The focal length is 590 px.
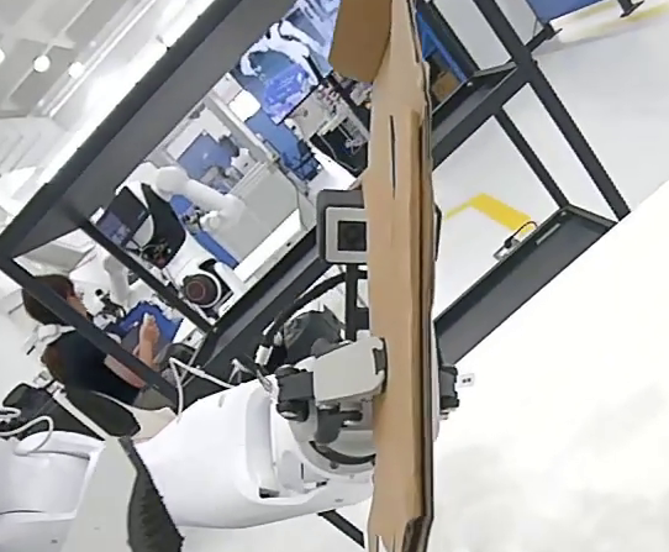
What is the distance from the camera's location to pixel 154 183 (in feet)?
7.467

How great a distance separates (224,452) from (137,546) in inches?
14.77

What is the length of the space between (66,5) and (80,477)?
5.633 m

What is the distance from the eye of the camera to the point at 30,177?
5.662 m

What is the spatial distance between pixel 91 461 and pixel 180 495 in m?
0.091

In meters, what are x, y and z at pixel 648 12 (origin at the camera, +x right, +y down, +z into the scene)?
(1.768, -1.524, 3.362)

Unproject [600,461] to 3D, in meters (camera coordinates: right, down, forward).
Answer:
(0.183, 0.132, 0.388)

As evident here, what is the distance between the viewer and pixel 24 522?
0.501m

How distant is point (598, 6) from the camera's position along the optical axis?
4170 millimetres

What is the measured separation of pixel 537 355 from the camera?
0.551 meters

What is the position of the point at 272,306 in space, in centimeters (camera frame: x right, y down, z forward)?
(-9.7, 5.5, 94.9)

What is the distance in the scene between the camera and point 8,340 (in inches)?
190.85

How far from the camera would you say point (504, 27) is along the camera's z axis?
2.893 feet

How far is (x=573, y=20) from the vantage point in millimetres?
4435

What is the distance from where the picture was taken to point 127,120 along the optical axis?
918mm
